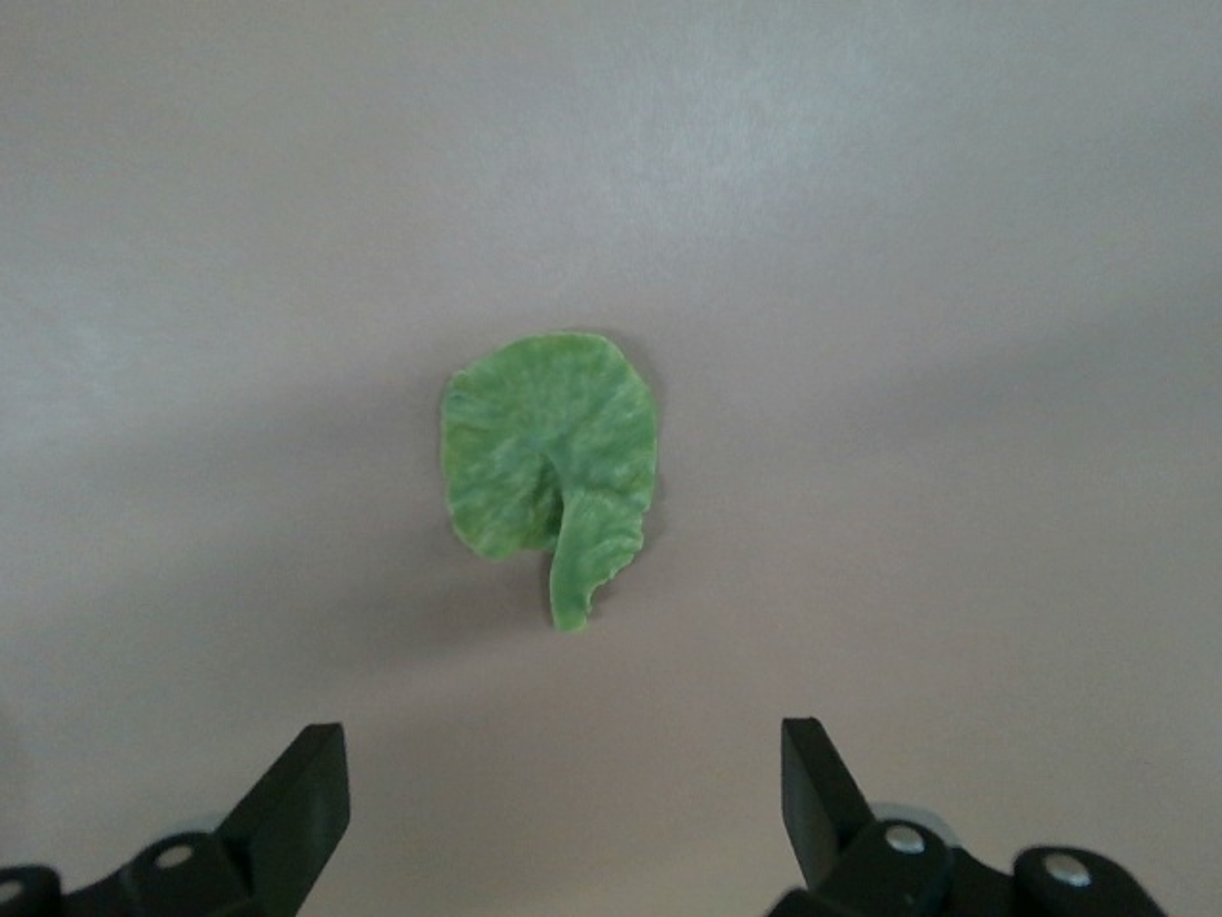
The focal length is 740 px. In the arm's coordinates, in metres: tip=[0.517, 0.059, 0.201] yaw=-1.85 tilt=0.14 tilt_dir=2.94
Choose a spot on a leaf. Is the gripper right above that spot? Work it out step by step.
Leaf: at (548, 421)
Spot straight below the gripper: (584, 478)
Offset right in the picture ≈ -0.016 m
Offset up in the picture ≈ 0.029 m
Picture right, in the arm's axes = (cos(yaw), sin(yaw)) = (cos(-1.85), sin(-1.85)) = (-0.276, -0.961)
Picture up, in the arm's axes = (-sin(yaw), cos(yaw)) = (0.961, -0.276)
Move = offset right × picture right + offset up × picture up = -0.016 × (-0.276, -0.961) + 0.029 × (0.961, -0.276) = (0.032, 0.007) m
New position = tip + move = (0.517, 0.059) + (0.032, 0.007) = (0.549, 0.066) m
Distance to move = √(0.032² + 0.007²) = 0.033 m
Lined up (within 0.02 m)? 0.033 ≥ 0.02, so no
